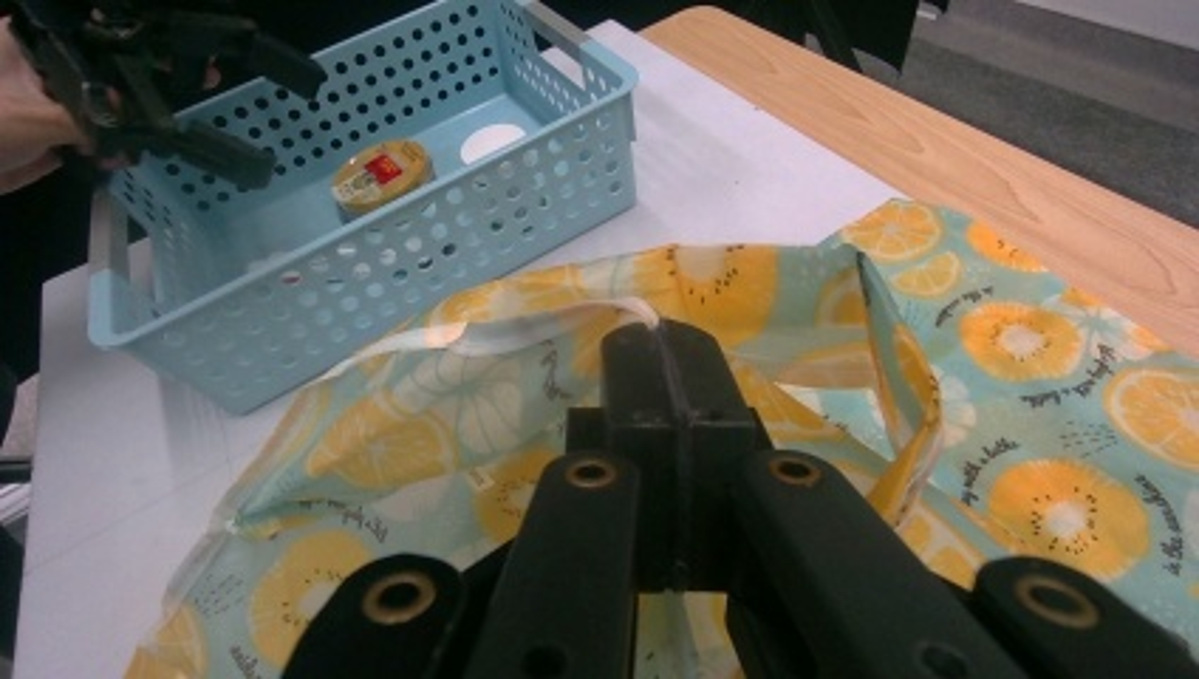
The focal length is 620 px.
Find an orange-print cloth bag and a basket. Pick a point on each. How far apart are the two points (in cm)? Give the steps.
Orange-print cloth bag: pixel (971, 411), depth ≈ 25.9 cm
Basket: pixel (275, 284), depth ≈ 29.1 cm
Gap across the image ≈ 31.7 cm
Depth gap = 29.1 − 25.9 = 3.2 cm
Straight-line distance = √(gap across the image² + depth gap²) = √(31.7² + 3.2²) = 31.9 cm
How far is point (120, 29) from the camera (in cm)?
30.0
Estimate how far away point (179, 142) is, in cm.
28.9
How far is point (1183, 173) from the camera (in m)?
1.115
